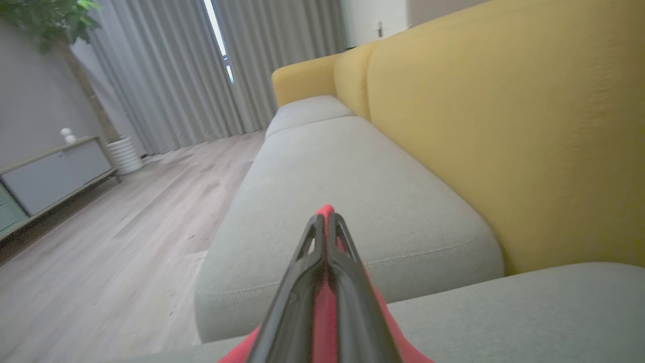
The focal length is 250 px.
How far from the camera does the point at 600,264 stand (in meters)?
0.299

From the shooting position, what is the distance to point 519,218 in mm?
401

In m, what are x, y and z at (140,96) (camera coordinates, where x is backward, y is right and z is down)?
(-3.006, -2.248, -1.310)

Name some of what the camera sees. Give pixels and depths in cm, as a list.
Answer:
- yellow-backed sofa [479,125]: 45.3 cm

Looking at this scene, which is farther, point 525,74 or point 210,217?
point 210,217

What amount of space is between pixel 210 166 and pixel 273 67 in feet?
5.065

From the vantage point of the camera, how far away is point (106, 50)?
275.1 centimetres

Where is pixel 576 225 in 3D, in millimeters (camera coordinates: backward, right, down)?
(-344, 365, 34)

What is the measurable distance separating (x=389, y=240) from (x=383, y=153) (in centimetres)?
37.7

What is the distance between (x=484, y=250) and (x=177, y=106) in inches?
143.69

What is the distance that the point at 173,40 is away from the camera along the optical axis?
9.125ft

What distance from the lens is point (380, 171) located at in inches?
24.49

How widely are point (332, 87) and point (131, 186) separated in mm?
2062

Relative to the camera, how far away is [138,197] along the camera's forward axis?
1942 millimetres

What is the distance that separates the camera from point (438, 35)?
585mm

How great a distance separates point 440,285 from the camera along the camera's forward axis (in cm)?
39.7

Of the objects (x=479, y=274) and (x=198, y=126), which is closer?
(x=479, y=274)

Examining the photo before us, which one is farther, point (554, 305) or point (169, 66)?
point (169, 66)
